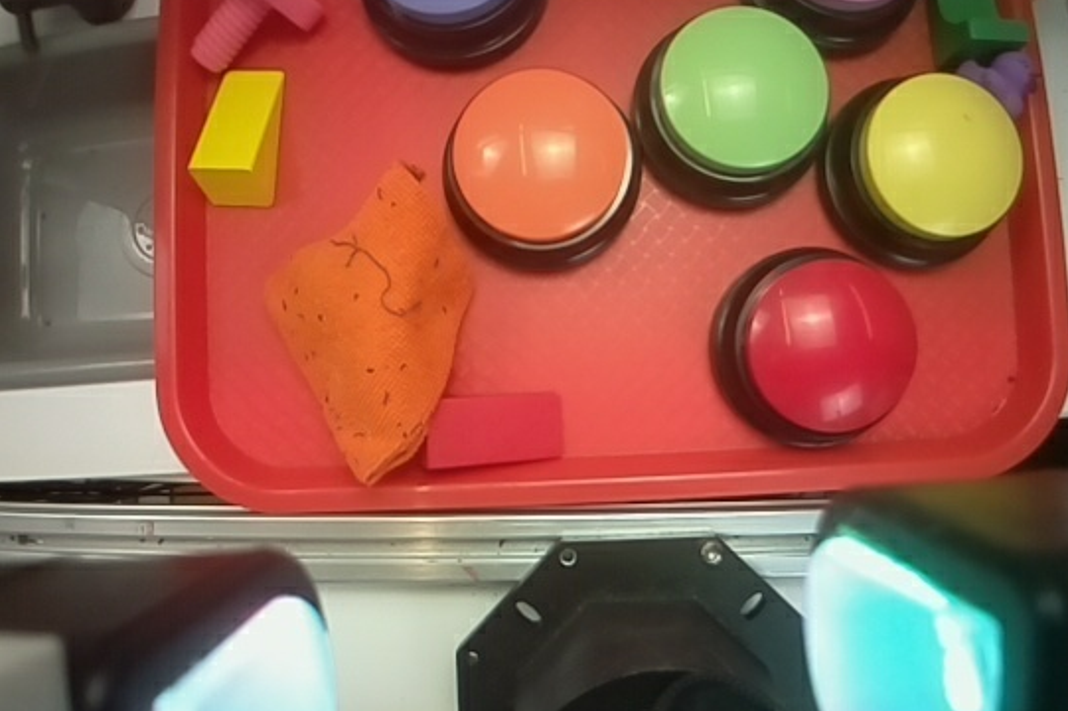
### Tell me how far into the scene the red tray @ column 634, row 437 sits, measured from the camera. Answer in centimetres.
29.7 cm

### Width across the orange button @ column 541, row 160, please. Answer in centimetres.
7.9 cm

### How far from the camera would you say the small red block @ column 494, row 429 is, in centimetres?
28.4 cm

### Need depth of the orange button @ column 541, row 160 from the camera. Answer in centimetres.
26.5 cm

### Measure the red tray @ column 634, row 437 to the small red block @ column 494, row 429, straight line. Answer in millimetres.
64 mm

